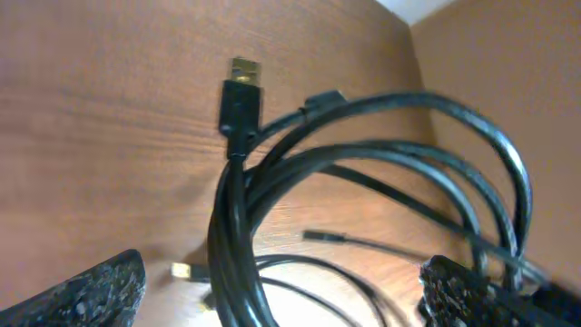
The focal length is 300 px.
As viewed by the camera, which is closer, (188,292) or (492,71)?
(188,292)

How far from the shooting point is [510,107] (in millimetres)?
690

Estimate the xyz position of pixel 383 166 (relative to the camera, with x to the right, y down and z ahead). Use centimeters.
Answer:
(17.9, 0.5, 57.1)

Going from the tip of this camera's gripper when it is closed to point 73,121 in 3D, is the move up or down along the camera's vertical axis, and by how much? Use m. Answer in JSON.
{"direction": "up", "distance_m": 0.071}

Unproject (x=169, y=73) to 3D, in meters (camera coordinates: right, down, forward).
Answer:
(-0.133, -0.100, 0.321)

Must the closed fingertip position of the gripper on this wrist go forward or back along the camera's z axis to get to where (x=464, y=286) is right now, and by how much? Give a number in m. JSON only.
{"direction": "back", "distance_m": 0.017}

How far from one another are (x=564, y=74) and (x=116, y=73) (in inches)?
32.86

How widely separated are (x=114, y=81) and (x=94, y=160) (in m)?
0.081

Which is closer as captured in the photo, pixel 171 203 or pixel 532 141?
pixel 171 203

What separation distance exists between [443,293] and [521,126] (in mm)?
772

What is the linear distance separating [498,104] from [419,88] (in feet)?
0.619

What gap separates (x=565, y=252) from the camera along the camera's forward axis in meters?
0.613

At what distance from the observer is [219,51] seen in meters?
0.374

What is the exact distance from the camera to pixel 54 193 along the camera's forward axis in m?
0.232

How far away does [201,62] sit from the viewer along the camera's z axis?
0.353 meters

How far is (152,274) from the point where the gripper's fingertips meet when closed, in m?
0.220

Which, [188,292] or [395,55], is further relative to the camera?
[395,55]

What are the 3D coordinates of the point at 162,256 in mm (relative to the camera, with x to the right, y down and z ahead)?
(-120, 86, 274)

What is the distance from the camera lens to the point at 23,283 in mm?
209

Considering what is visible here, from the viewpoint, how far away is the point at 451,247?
0.695 meters

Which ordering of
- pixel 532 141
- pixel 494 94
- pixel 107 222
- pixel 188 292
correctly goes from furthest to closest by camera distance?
pixel 494 94 > pixel 532 141 > pixel 188 292 > pixel 107 222

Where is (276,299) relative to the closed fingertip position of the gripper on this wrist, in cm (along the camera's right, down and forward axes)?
(-1.6, 12.5, 24.9)

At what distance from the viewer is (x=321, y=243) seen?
415mm

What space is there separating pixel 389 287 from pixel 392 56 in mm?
533

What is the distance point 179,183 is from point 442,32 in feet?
2.716

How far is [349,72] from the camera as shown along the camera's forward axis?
573 millimetres

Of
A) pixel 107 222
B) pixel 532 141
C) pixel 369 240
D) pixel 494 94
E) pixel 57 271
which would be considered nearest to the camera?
pixel 57 271
